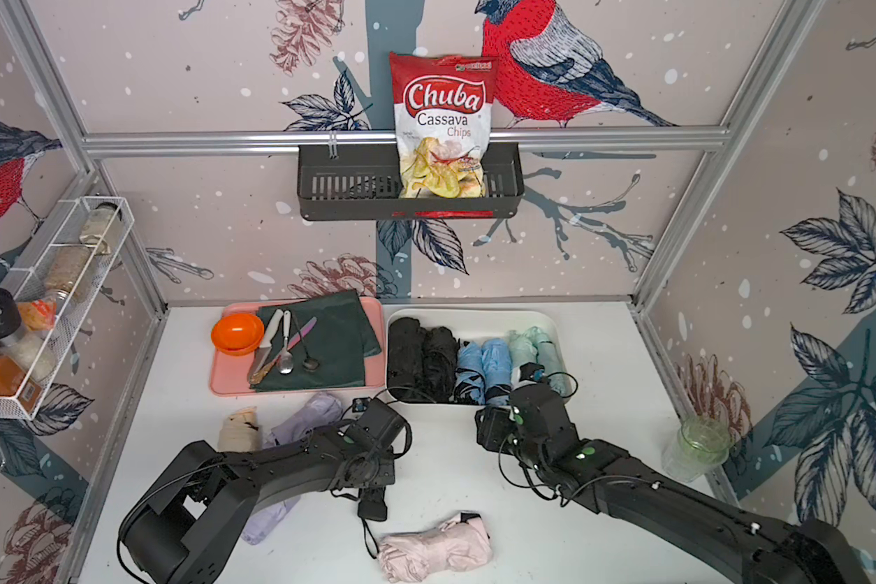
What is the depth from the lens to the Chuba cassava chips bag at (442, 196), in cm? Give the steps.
True span ≈ 14.5 cm
Edges: (400, 198), (483, 195)
Span in the image = √((483 − 400)² + (198 − 195)²) = 83 px
Focal length ≈ 510 px
Depth = focal length × true span ÷ span in the image = 510 × 14.5 ÷ 83 = 89.1 cm
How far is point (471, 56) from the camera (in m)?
0.85
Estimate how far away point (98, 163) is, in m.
0.97
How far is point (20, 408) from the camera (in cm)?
64.8
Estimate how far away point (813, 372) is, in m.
0.79
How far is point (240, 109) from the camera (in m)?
0.92
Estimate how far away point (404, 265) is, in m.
1.22
